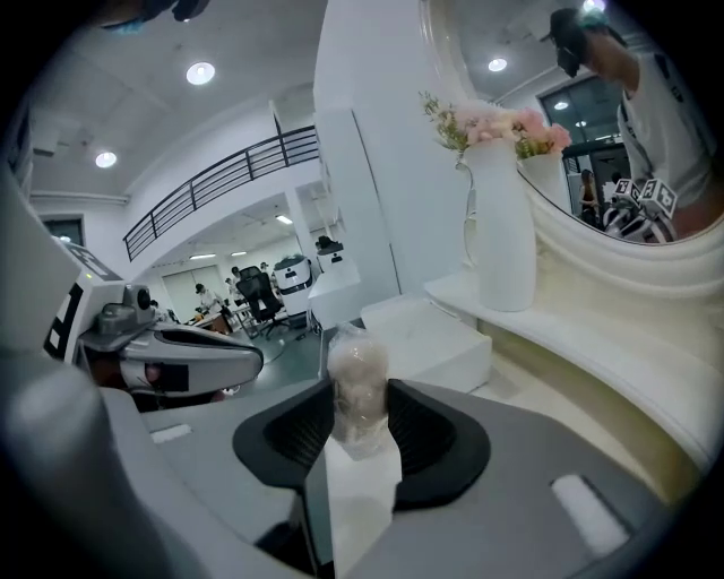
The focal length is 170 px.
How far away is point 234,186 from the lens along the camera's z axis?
268.3 centimetres

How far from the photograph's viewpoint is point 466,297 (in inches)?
11.56

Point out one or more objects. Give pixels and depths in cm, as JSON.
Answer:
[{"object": "makeup tube", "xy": [358, 386], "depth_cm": 10.0}]

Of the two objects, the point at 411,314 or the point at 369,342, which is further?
the point at 411,314

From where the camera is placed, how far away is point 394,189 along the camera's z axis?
28.78 inches

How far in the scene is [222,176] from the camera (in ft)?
8.44

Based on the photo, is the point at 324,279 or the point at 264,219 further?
the point at 264,219

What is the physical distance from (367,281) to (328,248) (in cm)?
158.7

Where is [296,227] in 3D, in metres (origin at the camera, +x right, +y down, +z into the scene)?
(-1.221, -1.242, 2.999)

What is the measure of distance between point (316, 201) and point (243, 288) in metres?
2.68

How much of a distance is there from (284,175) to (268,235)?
5.022 ft

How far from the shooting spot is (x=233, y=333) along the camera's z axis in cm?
348.5

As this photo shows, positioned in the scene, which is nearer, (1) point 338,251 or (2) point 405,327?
(2) point 405,327

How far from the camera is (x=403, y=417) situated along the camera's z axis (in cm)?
8.4

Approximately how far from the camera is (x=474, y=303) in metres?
0.26

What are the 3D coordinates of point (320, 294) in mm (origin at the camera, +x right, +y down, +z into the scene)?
(-270, 7, 1106)

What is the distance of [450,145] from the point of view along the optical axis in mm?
195

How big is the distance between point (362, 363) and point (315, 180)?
3578 mm
